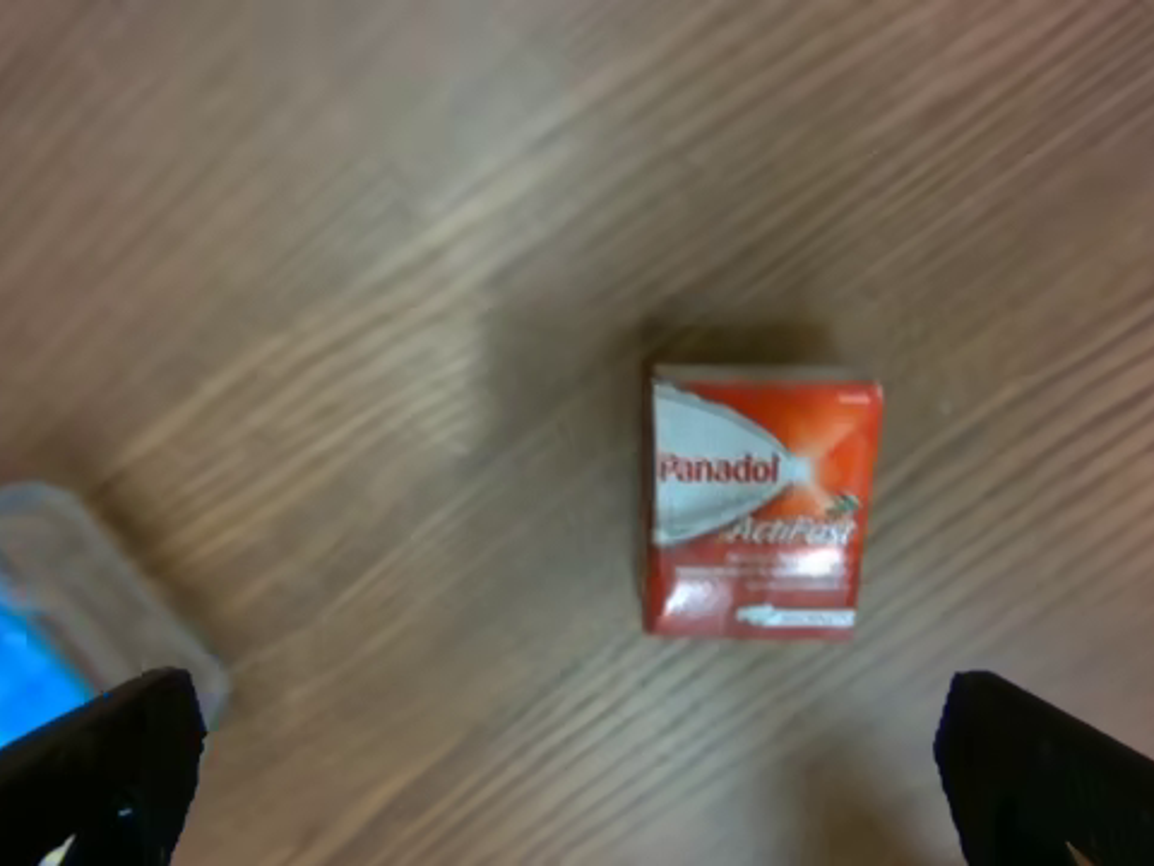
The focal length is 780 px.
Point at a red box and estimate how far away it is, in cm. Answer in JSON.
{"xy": [765, 431], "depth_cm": 24.5}
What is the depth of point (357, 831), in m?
0.32
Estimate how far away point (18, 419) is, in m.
0.28
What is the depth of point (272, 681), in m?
0.30
